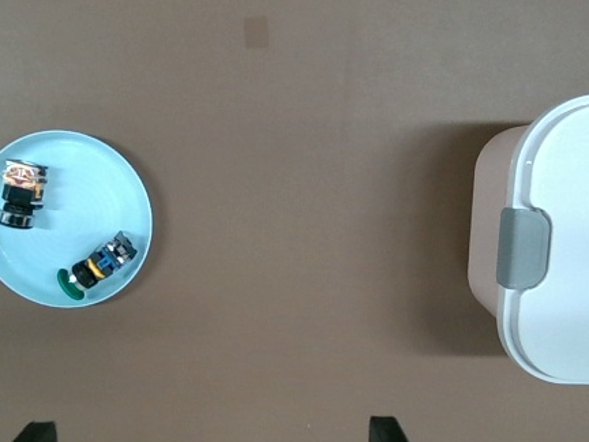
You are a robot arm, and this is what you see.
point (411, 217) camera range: 0.58m
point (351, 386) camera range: 0.60m
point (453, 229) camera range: 0.58m
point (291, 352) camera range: 0.59m
